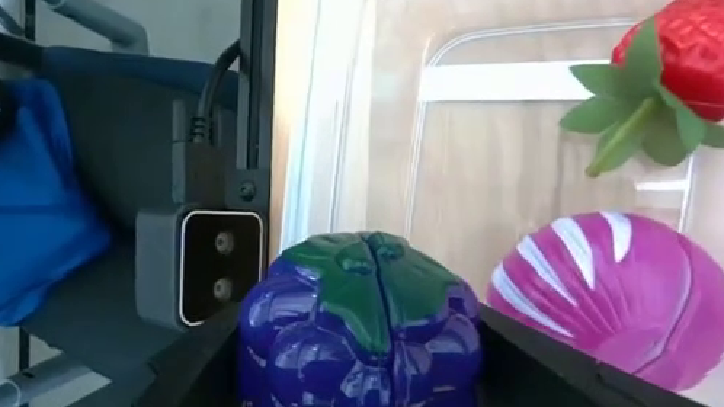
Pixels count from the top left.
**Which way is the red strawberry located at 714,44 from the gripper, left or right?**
Right

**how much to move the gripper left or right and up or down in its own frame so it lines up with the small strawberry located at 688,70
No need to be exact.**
Right: 8 centimetres / up: 5 centimetres

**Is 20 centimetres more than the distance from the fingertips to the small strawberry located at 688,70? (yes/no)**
Yes

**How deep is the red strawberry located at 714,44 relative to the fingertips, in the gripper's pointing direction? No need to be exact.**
2 centimetres

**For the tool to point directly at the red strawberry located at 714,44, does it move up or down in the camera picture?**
Up

